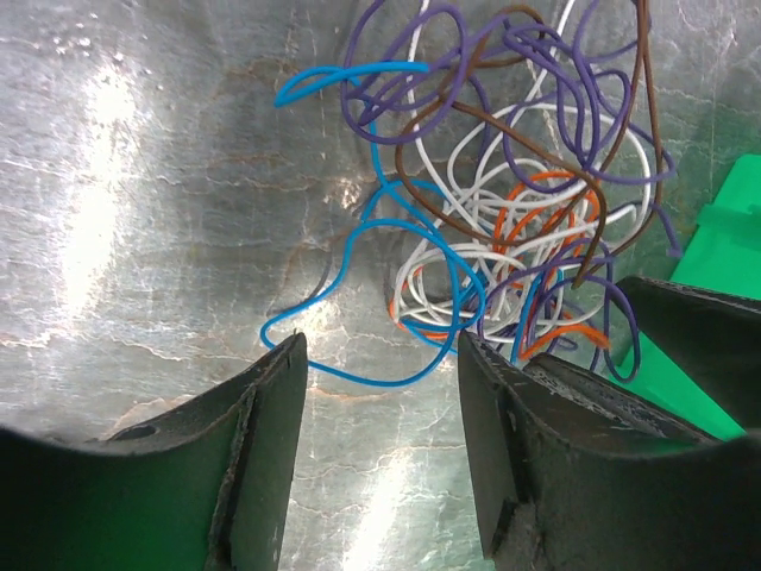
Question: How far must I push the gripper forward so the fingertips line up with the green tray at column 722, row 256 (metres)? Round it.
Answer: 0.07 metres.

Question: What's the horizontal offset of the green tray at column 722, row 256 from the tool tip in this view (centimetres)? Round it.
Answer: 16 centimetres right.

